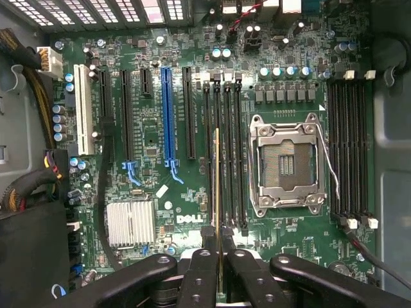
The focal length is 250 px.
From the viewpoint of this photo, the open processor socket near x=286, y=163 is 25.4 centimetres away.
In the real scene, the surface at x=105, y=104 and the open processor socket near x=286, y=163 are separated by 18.8 centimetres, point to point.
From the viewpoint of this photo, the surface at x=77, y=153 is 25.0 centimetres away.
